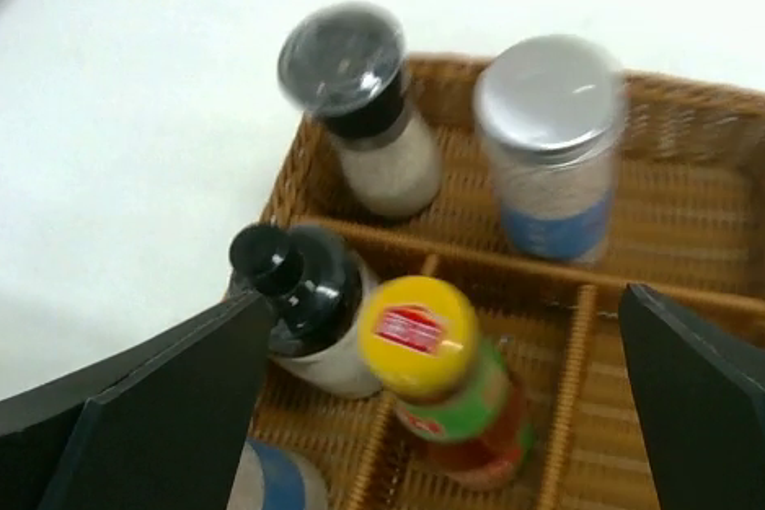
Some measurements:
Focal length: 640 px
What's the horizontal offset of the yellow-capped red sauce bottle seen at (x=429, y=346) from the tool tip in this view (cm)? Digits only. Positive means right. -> -0.5
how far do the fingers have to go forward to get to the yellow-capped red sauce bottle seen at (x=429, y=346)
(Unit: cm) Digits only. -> 1.2
